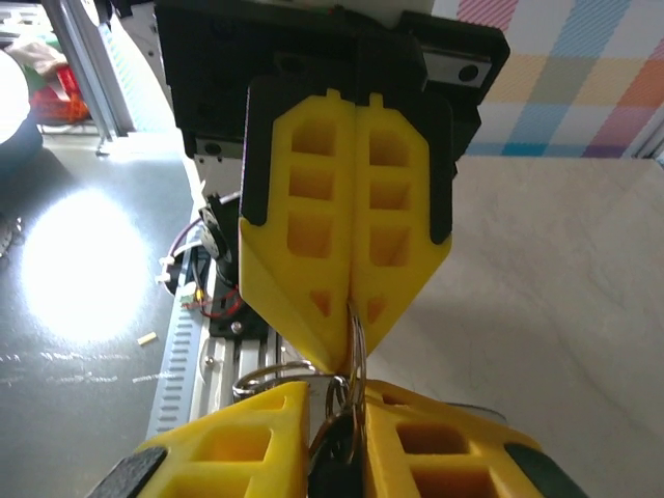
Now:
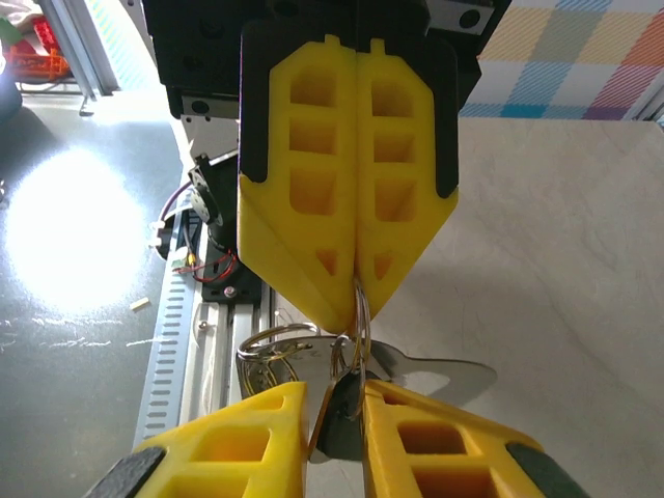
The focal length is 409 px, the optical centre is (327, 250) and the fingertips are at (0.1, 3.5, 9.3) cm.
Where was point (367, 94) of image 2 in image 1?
[365, 145]
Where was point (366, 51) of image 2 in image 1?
[365, 104]
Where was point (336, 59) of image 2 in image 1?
[336, 112]
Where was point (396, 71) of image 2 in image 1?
[394, 123]
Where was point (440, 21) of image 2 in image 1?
[439, 75]
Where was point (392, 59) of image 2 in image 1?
[390, 112]
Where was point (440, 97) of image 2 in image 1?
[435, 147]
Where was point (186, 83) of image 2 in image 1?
[200, 127]
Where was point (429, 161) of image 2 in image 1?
[423, 208]
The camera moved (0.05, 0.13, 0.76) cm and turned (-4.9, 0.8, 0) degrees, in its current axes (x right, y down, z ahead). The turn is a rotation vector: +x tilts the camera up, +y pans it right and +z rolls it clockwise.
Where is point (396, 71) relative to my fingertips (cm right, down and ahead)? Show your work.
In image 1: (394, 123)
Lens distortion: too large to triangulate
Depth by eye: about 9.4 cm
Right of the camera = (x - centre x) * depth / focal length = (396 - 327) * 9.4 / 409 = 1.6 cm
Down from the camera = (y - centre y) * depth / focal length = (71 - 250) * 9.4 / 409 = -4.1 cm
From the fingertips = (right, down, depth) - fingertips = (1.6, -4.1, 9.4) - (0.1, 3.5, 9.3) = (1.5, -7.6, 0.1) cm
Between the fingers? no
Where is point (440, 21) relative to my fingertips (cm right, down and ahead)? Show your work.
In image 1: (439, 75)
Lens distortion: small, but the shift is too small to rely on once the turn is undone
Depth by eye: about 11.6 cm
Right of the camera = (x - centre x) * depth / focal length = (440 - 327) * 11.6 / 409 = 3.2 cm
Down from the camera = (y - centre y) * depth / focal length = (21 - 250) * 11.6 / 409 = -6.5 cm
From the fingertips = (right, down, depth) - fingertips = (3.2, -6.5, 11.6) - (0.1, 3.5, 9.3) = (3.1, -10.0, 2.3) cm
Between the fingers? no
